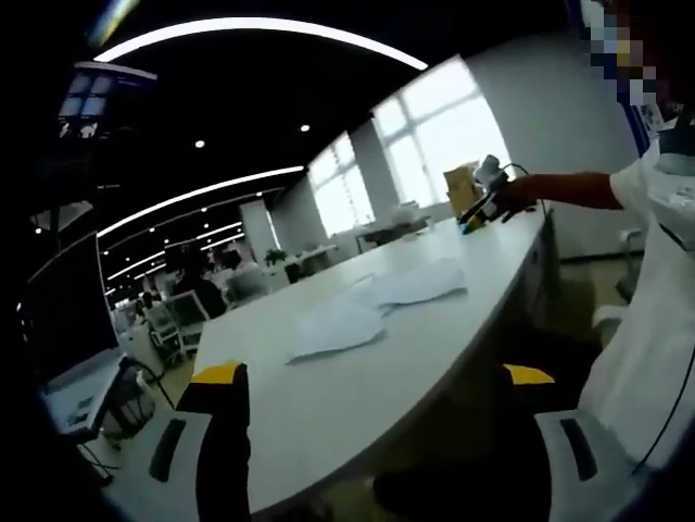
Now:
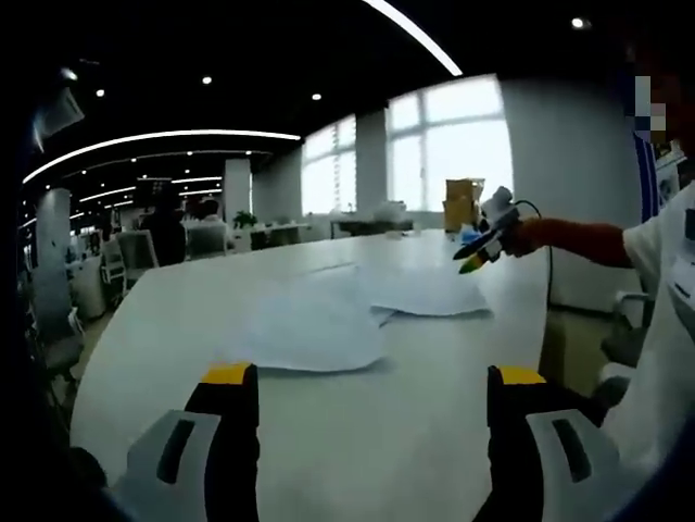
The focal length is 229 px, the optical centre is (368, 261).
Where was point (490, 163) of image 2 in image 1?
[482, 141]
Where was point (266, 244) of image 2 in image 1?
[301, 274]
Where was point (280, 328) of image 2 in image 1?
[322, 332]
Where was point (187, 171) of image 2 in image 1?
[206, 225]
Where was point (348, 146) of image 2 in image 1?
[349, 162]
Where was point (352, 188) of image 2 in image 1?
[365, 201]
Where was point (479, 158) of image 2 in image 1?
[470, 139]
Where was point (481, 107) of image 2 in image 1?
[457, 90]
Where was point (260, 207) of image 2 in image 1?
[285, 240]
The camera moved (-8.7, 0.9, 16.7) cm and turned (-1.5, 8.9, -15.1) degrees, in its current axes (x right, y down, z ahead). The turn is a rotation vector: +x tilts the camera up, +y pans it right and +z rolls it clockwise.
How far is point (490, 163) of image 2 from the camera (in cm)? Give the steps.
In image 1: (482, 141)
Lens distortion: too large to triangulate
Estimated depth ≈ 215.8 cm
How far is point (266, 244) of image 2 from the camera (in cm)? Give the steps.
In image 1: (301, 274)
Lens distortion: too large to triangulate
Estimated depth ≈ 382.4 cm
